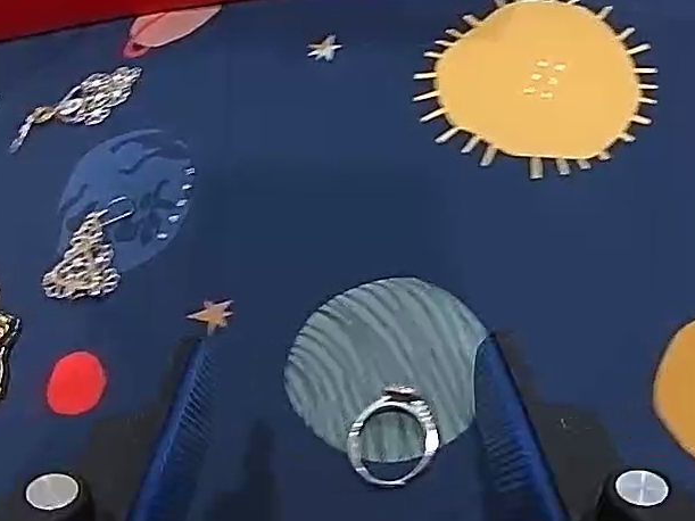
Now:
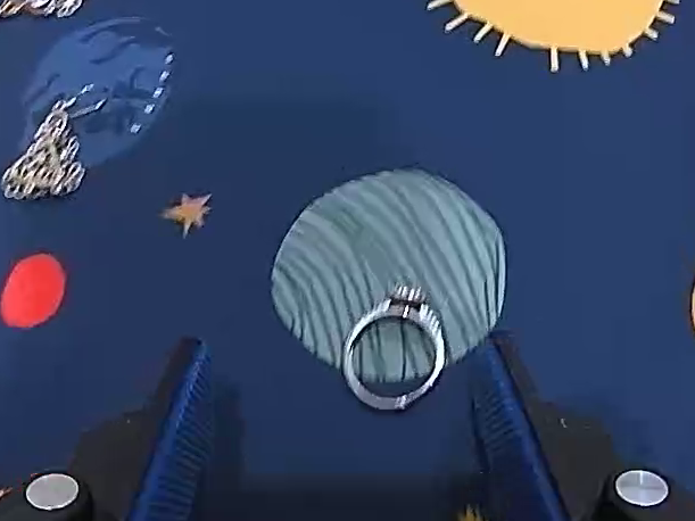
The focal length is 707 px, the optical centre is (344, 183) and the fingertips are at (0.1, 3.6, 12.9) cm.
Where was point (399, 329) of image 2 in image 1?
[397, 418]
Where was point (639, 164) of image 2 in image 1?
[611, 263]
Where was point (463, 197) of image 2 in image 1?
[453, 300]
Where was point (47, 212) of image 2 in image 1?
[86, 312]
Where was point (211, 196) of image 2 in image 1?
[232, 301]
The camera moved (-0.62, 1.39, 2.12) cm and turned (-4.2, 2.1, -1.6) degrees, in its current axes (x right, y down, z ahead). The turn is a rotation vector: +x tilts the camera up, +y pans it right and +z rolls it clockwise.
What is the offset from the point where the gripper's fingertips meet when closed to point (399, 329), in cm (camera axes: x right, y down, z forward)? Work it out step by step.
In image 1: (397, 418)
Lens distortion: small
Corrected for the turn = (397, 418) rotated by (4.2, -2.1, 1.6) degrees = (364, 362)
Disparity in x = 364 - 399 = -35 px
Pixels from centre = 364 - 344 = 20 px
Depth = (focal length * move right - pixels from centre * move ahead) / disparity = (707 * (-0.62) - 20 * 2.12) / (-35) = (-438.34 - 42.4) / (-35) = -480.74 / (-35) = 13.7 cm
Right of the camera = (x - centre x) * depth / focal length = (399 - 344) * 13.7 / 707 = 1.1 cm
Down from the camera = (y - centre y) * depth / focal length = (329 - 183) * 13.7 / 707 = 2.8 cm
Offset = (right, down, depth) - fingertips = (1.1, 2.8, 13.7) - (0.1, 3.6, 12.9) = (1.0, -0.8, 0.8) cm
Is that point where the fingertips would close? maybe
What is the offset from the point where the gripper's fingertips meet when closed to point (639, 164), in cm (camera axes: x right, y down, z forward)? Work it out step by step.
In image 1: (611, 263)
Lens distortion: large, but it has little effect on this depth
Corrected for the turn = (611, 263) rotated by (4.2, -2.1, 1.6) degrees = (579, 217)
Disparity in x = 579 - 639 = -60 px
Pixels from centre = 579 - 344 = 235 px
Depth = (focal length * move right - pixels from centre * move ahead) / disparity = (707 * (-0.62) - 235 * 2.12) / (-60) = (-438.34 - 498.2) / (-60) = -936.54 / (-60) = 15.6 cm
Right of the camera: about 7.0 cm
Down from the camera: about -0.5 cm
Offset = (right, down, depth) - fingertips = (7.0, -0.5, 15.6) - (0.1, 3.6, 12.9) = (6.9, -4.1, 2.7) cm
Is that point where the fingertips would close? no
